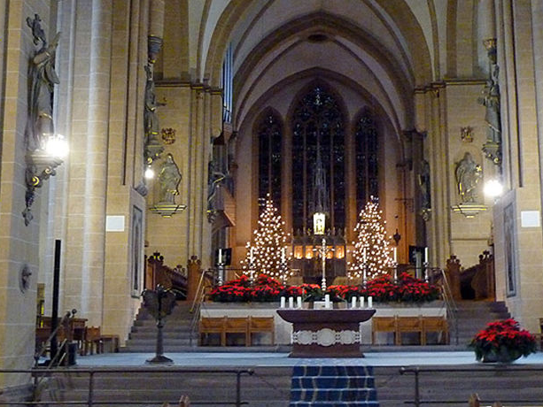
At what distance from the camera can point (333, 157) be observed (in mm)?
45153

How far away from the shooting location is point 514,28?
18109 mm

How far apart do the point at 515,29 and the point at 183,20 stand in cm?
1228

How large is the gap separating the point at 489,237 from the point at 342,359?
42.9 feet

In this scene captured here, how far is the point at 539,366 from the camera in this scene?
11360 millimetres

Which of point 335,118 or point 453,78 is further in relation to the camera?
point 335,118

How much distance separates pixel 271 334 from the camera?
20.1m

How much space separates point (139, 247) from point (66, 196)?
227cm

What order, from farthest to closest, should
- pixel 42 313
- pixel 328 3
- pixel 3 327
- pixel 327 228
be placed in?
pixel 327 228, pixel 328 3, pixel 42 313, pixel 3 327

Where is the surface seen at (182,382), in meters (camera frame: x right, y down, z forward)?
(-1.23, 2.47, 12.14)

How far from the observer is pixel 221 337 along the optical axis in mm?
20161

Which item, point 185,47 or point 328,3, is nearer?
point 185,47

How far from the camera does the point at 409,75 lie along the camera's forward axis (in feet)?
113

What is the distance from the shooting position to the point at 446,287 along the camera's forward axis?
2238cm

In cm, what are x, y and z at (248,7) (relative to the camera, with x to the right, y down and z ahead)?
(-80, -679, 2998)

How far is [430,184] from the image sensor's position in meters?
30.2

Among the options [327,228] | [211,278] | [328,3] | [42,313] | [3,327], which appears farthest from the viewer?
[327,228]

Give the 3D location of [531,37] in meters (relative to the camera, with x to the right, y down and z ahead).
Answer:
(5.47, -3.49, 17.91)

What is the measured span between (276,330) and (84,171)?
5754 mm

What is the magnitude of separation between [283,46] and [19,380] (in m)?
28.9

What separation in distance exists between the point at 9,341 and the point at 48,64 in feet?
12.0

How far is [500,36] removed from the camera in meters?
18.6

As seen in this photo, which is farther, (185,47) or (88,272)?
(185,47)
